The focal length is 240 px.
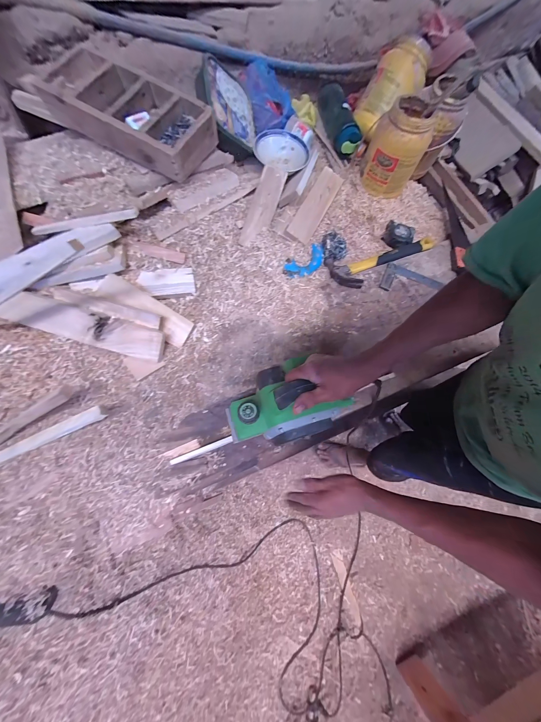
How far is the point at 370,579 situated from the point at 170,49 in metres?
2.03

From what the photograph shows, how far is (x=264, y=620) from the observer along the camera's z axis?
2.966ft

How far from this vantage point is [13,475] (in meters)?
0.49

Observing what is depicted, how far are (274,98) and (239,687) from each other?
6.468 ft

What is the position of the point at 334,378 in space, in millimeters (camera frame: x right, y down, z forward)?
(102, 28, 382)

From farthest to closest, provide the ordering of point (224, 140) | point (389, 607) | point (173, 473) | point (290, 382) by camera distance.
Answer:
1. point (389, 607)
2. point (224, 140)
3. point (173, 473)
4. point (290, 382)

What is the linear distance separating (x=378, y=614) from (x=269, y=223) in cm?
155.2

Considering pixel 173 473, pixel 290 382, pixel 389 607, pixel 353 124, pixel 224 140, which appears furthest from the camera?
pixel 389 607

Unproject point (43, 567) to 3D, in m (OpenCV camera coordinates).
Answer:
(-0.460, 0.418, 0.486)

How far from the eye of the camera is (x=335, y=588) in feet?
3.30

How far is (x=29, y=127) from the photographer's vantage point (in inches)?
25.97

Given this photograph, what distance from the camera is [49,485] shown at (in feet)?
1.69

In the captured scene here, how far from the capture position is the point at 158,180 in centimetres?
61.5

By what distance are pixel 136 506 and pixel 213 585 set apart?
0.49 meters

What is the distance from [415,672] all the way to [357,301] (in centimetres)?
136.9

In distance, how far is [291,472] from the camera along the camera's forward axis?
3.837 ft

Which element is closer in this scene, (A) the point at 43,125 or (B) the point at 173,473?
(B) the point at 173,473

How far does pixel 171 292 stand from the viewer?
619 mm

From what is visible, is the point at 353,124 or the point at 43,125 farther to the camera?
the point at 353,124

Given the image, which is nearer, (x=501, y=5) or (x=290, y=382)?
(x=290, y=382)

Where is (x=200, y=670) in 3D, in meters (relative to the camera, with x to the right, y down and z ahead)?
(-0.220, 0.977, 0.757)

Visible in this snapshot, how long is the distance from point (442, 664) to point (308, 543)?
0.62 metres

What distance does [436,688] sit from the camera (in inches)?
33.30
